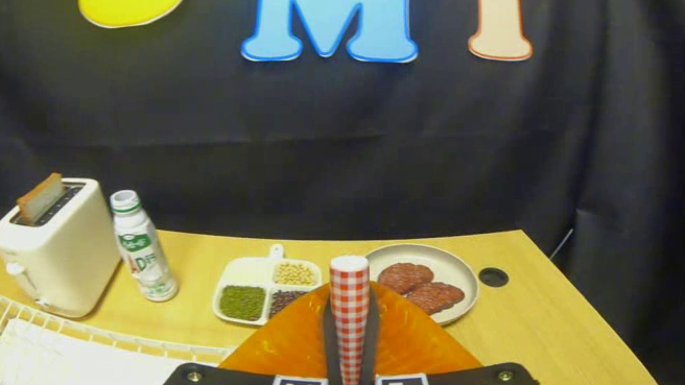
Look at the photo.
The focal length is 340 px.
Camera-to-wooden table at pixel (567, 358) range?
That's 33.4 cm.
How far from the camera would you say point (644, 120) is?
Somewhere near 55.5 cm.
Camera distance of point (375, 52)?
Roughly 63.0 cm from the viewpoint.
What's the distance to point (132, 120) from the camera position?
Looks like 59.4 cm.
